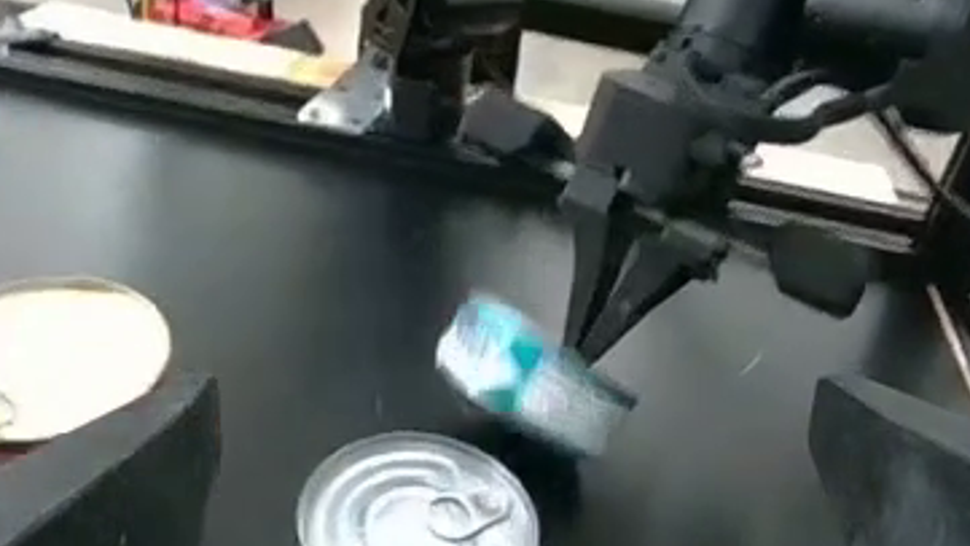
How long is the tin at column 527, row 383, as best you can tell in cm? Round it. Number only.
8
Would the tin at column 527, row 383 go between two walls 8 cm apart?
yes
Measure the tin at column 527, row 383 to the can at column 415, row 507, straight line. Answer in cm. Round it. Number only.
8
